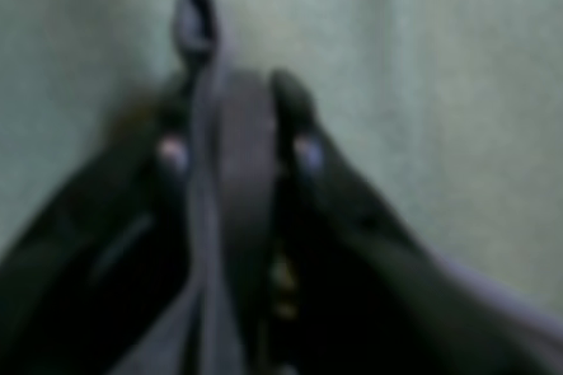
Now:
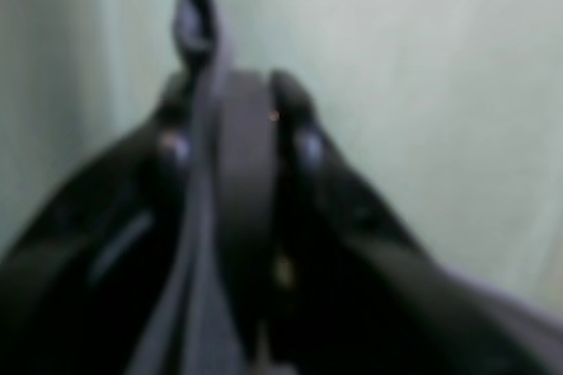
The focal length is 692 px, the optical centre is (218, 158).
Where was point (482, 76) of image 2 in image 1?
out of view
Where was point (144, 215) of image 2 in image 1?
on the gripper
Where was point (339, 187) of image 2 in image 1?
on the gripper
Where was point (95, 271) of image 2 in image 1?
on the gripper
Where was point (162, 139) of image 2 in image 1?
on the gripper
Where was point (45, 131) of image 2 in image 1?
out of view
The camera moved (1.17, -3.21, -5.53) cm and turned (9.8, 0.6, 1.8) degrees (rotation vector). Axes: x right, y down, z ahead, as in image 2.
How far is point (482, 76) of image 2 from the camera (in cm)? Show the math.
Match in image 1: out of view, so can't triangulate
Depth ≈ 21.0 cm
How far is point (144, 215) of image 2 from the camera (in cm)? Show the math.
Match in image 1: it moves with the camera, so can't triangulate
Depth ≈ 9.4 cm
